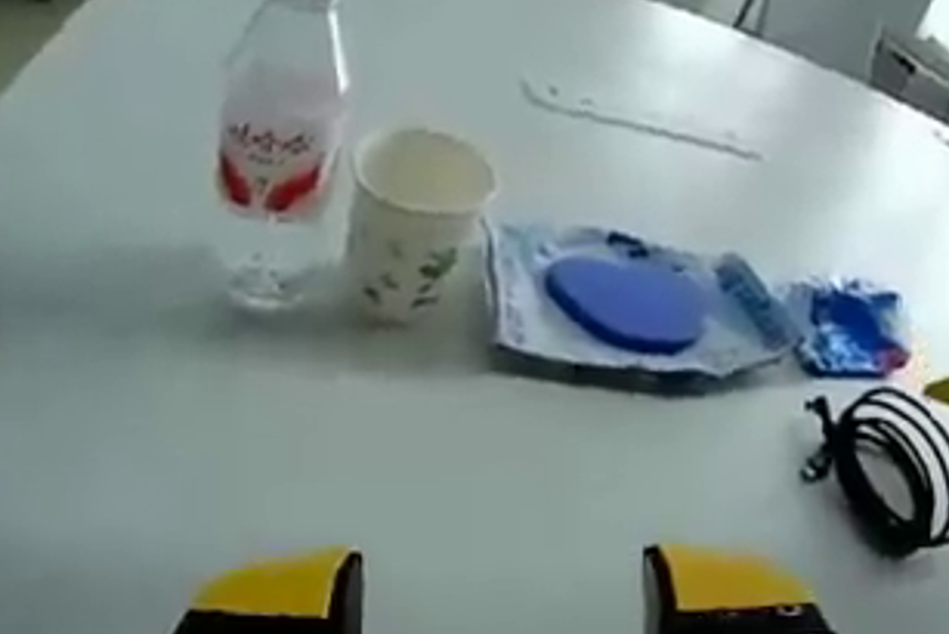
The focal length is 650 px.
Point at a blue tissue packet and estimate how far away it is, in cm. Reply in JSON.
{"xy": [845, 326], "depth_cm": 45.9}
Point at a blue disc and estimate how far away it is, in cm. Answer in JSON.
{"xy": [625, 304], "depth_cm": 37.8}
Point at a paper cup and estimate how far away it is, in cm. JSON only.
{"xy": [418, 218], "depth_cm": 27.6}
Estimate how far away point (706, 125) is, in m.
0.715
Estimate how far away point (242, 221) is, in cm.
26.7
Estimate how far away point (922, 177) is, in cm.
96.2
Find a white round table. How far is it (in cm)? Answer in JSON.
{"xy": [85, 459], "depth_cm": 21.3}
